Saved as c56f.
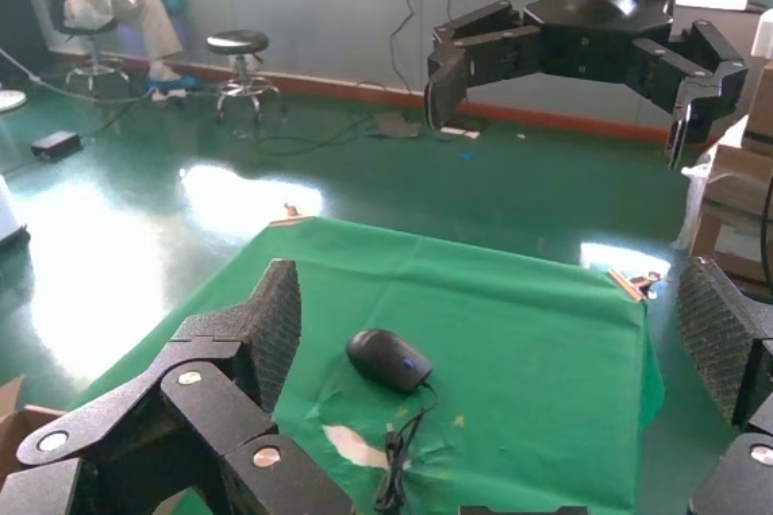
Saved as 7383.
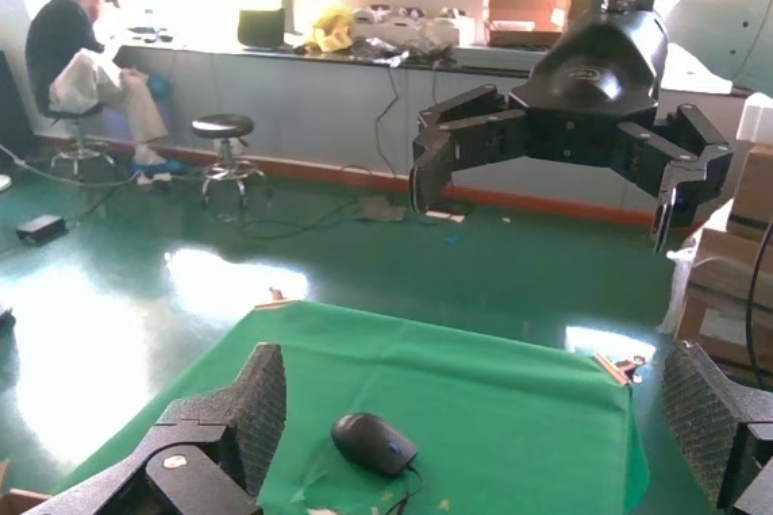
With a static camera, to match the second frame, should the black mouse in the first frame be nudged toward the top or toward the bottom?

toward the bottom

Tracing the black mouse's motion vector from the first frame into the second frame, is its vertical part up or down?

down

